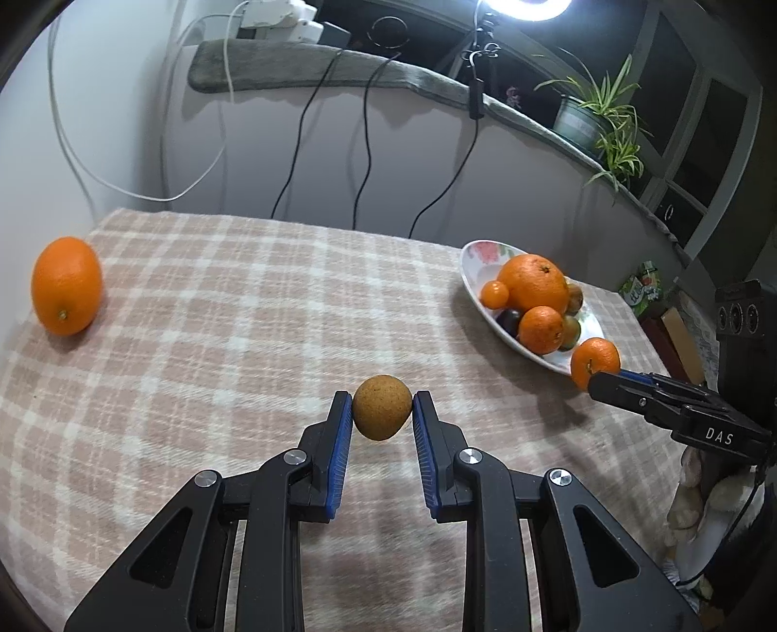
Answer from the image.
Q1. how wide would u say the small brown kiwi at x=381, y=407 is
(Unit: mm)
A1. About 23 millimetres

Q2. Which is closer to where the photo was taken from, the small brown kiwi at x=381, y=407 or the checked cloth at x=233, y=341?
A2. The small brown kiwi

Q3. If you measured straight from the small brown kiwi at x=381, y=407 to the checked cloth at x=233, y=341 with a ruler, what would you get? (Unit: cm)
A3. About 11.4 centimetres

